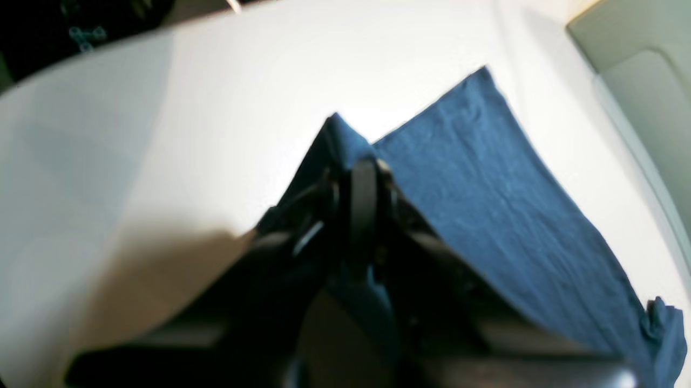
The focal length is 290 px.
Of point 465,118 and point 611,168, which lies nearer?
point 465,118

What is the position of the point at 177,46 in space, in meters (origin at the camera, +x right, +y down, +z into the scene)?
(-0.134, -0.117, 0.225)

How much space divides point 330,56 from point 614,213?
475 mm

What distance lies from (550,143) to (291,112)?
37.4 cm

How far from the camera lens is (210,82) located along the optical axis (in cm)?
22.7

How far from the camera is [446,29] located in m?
0.387

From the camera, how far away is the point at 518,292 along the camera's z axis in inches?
11.85

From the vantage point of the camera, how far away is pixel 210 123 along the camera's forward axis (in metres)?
0.218

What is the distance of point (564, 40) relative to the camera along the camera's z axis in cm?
54.9

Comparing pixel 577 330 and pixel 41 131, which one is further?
pixel 577 330

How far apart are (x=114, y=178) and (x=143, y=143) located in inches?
1.14

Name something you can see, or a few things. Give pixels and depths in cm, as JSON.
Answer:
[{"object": "t-shirt", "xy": [496, 205], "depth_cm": 32.6}, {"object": "grey panel", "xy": [643, 81], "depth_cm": 50.4}]

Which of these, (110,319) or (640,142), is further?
(640,142)

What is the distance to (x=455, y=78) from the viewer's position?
1.193 ft

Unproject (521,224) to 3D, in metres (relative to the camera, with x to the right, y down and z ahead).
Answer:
(0.194, 0.032, 0.334)

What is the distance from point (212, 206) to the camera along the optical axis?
0.659ft

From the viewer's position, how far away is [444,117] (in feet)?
1.087

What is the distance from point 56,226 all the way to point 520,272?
1.256 ft
